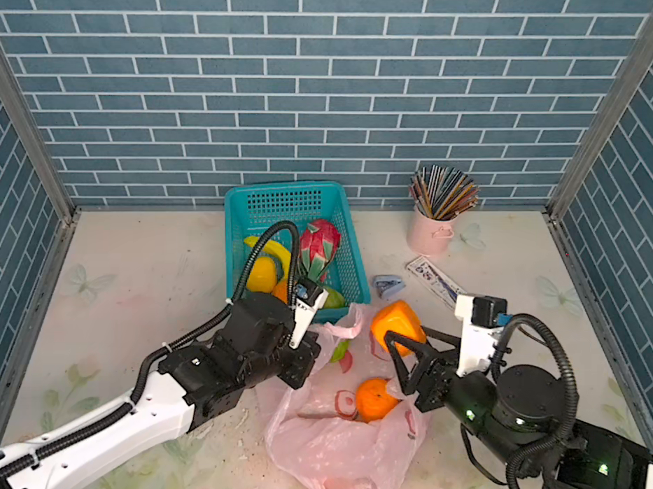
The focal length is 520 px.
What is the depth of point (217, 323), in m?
0.614
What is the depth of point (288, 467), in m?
0.765
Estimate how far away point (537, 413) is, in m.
0.468
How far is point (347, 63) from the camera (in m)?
0.983
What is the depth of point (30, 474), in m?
0.433
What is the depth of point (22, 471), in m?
0.432
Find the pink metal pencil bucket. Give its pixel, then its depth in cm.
(428, 236), 109.1 cm
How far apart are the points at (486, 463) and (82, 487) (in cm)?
41.3
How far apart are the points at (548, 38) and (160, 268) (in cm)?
89.1
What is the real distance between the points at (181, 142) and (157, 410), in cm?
73.6
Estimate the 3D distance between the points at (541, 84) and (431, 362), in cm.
72.6
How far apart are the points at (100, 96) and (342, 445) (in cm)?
80.6
